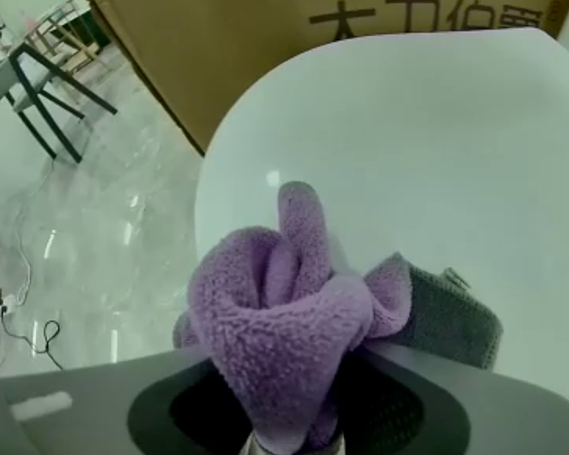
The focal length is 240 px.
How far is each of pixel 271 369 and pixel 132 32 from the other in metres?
0.359

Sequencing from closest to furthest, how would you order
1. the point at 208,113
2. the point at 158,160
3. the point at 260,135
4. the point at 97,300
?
1. the point at 260,135
2. the point at 208,113
3. the point at 97,300
4. the point at 158,160

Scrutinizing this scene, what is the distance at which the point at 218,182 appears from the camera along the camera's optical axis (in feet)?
0.599

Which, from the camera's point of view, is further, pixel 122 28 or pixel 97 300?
pixel 97 300

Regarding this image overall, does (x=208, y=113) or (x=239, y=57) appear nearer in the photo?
(x=239, y=57)

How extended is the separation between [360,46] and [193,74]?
216 mm

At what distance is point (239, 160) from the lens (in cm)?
18.8

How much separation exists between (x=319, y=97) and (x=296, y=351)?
208 millimetres

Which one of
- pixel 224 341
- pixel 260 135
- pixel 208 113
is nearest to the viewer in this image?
pixel 224 341

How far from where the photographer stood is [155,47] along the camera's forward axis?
23.1 cm

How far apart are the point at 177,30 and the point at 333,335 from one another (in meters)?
0.335

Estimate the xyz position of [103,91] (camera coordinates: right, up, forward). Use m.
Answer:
(-1.362, 0.993, 1.376)

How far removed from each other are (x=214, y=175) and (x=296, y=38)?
0.207 metres

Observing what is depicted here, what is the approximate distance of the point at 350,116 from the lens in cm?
18.8

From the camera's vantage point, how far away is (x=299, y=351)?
0.219 ft

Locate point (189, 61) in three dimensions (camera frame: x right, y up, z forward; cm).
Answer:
(-12.5, 21.2, 25.6)

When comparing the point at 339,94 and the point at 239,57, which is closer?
the point at 339,94

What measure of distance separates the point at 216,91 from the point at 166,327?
0.586 metres

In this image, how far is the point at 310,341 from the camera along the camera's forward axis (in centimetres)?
6.8

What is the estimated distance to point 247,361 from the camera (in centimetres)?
6.6

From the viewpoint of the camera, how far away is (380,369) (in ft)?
0.223

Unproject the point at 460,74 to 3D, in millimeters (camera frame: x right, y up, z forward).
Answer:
(178, 157, 177)

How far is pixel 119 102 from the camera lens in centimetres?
119.7
